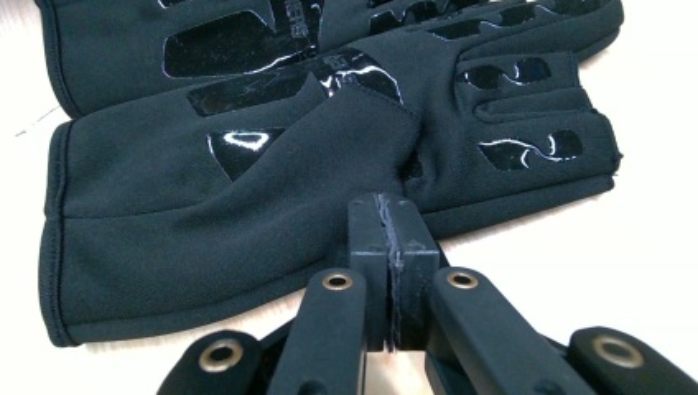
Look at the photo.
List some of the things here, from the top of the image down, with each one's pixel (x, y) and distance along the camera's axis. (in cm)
1. black glove: [99, 55]; 17.7 cm
2. black glove: [186, 208]; 12.6 cm

